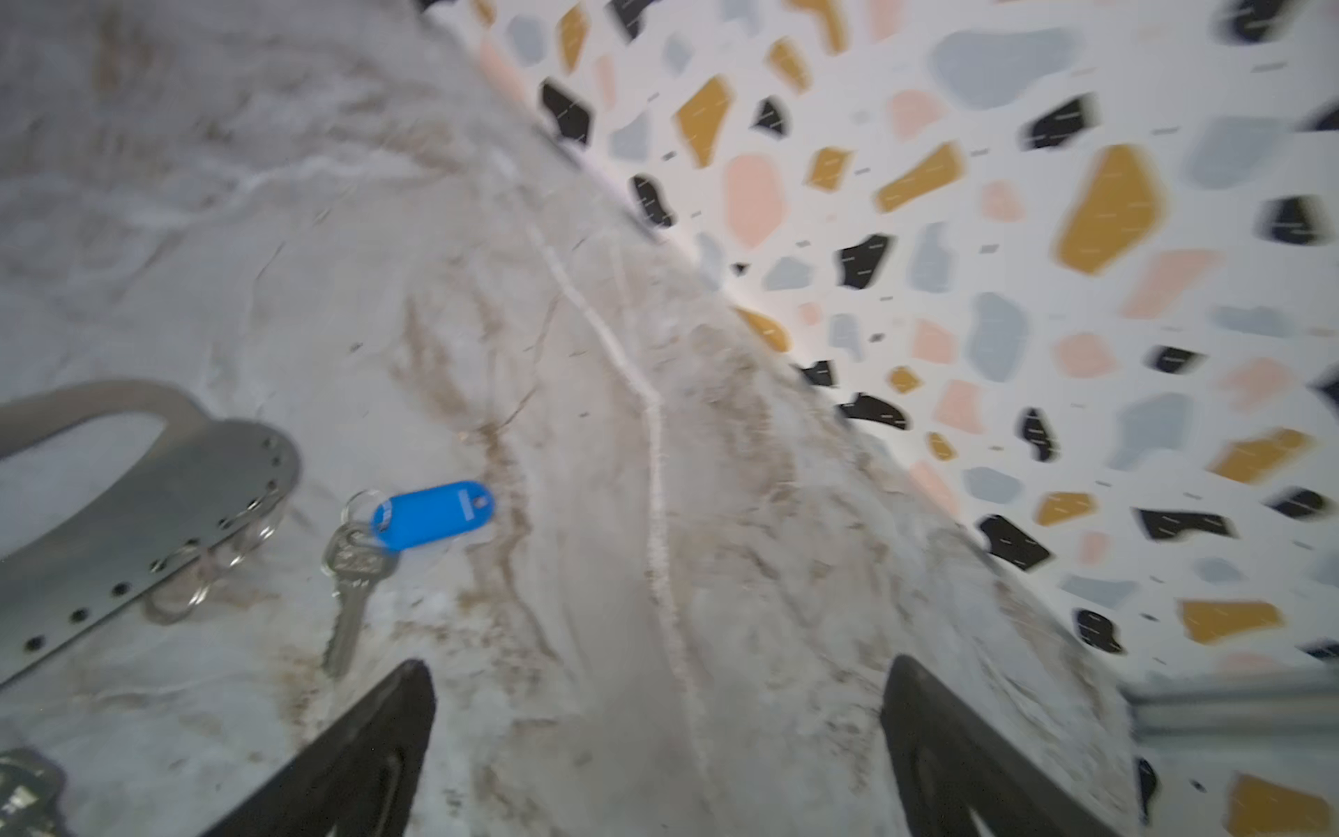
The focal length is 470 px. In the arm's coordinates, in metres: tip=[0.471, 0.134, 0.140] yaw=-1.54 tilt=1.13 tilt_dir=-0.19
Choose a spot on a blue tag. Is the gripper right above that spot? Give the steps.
Blue tag: at (439, 513)
Going straight down, the gripper lands at: (522, 726)
Gap right in the picture ~ -0.049 m
Gap up in the picture ~ 0.073 m
Picture right, in the arm's axes = (cos(yaw), sin(yaw)) = (cos(-1.54), sin(-1.54)) = (0.031, -1.000)
Picture up, in the arm's axes = (-sin(yaw), cos(yaw)) = (1.000, 0.031)
Move = gap right * picture right + gap up * picture up = -0.049 * (0.031, -1.000) + 0.073 * (1.000, 0.031) = (0.071, 0.051) m
New position = tip + move = (0.471, 0.134) + (0.071, 0.051) = (0.542, 0.185) m
Distance to move = sqrt(0.071**2 + 0.051**2) = 0.087 m
Lined up (within 0.02 m)? 0.087 >= 0.02, so no
